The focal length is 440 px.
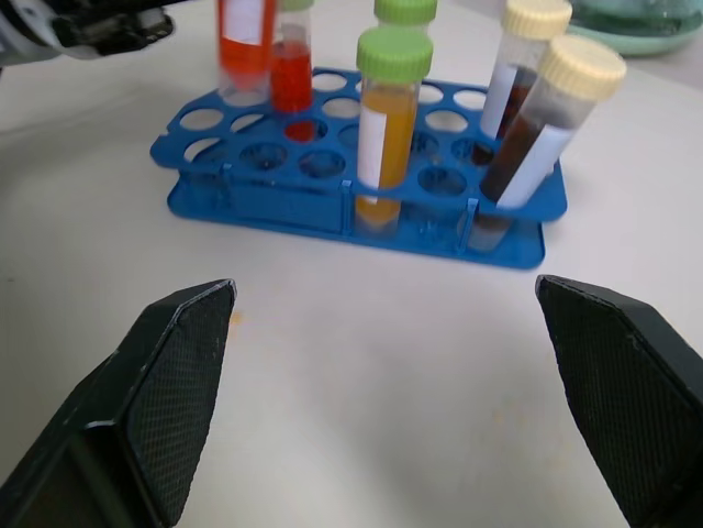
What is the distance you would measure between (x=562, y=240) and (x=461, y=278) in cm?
7.5

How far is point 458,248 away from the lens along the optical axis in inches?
10.16

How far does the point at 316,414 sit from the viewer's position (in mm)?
202

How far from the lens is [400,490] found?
180 mm

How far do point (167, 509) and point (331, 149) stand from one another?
8.94 inches

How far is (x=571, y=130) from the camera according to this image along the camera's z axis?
0.197m

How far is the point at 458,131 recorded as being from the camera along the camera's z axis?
10.83 inches

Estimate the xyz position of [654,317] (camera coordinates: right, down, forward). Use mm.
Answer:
(51, 9, 72)

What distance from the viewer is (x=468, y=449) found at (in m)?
0.188

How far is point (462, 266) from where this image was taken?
0.859 feet

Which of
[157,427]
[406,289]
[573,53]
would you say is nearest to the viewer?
[157,427]

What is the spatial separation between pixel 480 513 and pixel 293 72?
10.14 inches

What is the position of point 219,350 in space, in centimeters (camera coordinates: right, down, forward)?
(-2.6, 1.8, 9.0)

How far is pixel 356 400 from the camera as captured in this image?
0.206m

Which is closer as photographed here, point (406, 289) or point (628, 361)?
point (628, 361)

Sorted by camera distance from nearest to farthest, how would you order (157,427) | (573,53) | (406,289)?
1. (157,427)
2. (573,53)
3. (406,289)

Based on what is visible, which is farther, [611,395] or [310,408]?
[310,408]

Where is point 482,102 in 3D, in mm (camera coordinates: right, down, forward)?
(108, -125, 342)

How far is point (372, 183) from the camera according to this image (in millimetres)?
241

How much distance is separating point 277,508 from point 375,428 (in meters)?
0.053

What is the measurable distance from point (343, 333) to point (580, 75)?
0.526 ft

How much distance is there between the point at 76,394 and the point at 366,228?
21.3 centimetres

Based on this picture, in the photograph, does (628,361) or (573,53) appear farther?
(573,53)
